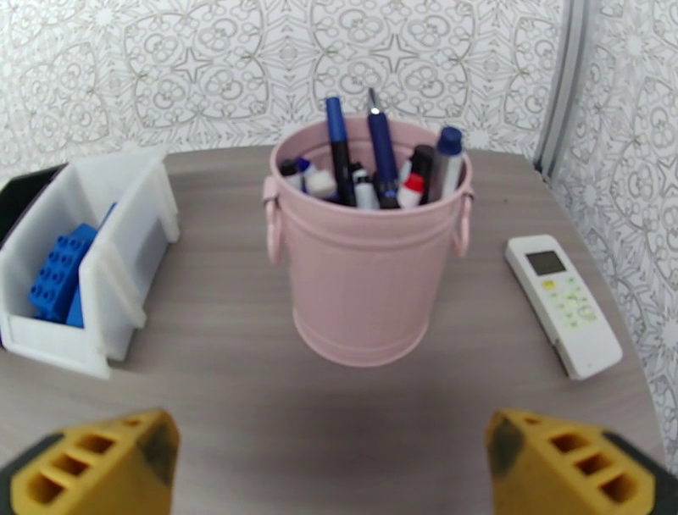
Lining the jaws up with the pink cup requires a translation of 1.0 cm right and 1.3 cm up.
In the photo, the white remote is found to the right of the gripper.
